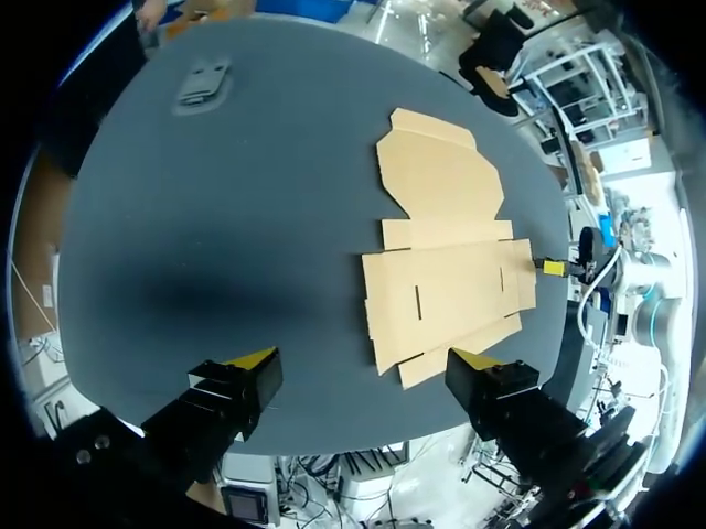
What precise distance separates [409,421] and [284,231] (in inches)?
12.18

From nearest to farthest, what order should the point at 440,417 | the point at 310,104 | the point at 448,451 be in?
the point at 310,104 → the point at 440,417 → the point at 448,451

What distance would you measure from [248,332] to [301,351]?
61 millimetres

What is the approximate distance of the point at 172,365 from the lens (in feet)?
0.575

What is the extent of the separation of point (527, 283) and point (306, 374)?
46.2 centimetres

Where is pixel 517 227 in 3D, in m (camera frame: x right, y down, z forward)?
(0.324, -0.093, 0.400)

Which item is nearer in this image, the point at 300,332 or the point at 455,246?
the point at 300,332

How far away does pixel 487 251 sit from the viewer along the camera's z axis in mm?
353

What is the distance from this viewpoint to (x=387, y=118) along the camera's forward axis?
0.288 meters

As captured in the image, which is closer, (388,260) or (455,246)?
(388,260)

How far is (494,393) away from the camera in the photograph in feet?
0.220

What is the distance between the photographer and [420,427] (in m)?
0.295

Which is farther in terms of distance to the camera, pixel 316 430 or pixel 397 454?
pixel 397 454

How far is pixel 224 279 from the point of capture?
0.207 metres

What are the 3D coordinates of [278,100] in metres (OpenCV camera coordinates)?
(-0.110, -0.225, 0.228)

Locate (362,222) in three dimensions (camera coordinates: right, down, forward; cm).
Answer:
(0.0, -5.9, 26.7)

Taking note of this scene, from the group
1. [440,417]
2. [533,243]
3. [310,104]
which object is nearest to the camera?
[310,104]

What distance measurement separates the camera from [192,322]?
19.1 cm

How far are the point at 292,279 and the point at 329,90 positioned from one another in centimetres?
26.9

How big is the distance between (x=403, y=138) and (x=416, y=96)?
0.119 metres

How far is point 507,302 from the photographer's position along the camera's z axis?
14.80 inches

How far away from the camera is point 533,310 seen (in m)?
0.424

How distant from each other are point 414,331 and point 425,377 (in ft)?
0.250
